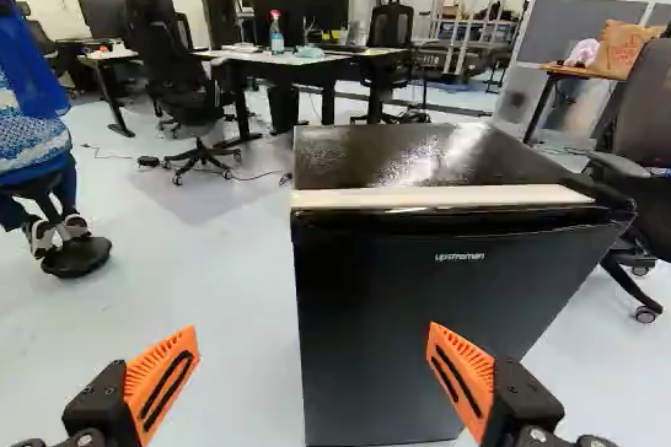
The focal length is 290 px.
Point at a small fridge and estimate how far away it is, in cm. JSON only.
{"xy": [450, 225], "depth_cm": 38.7}
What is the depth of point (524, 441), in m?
0.103
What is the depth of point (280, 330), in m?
1.212
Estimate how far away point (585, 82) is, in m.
2.456
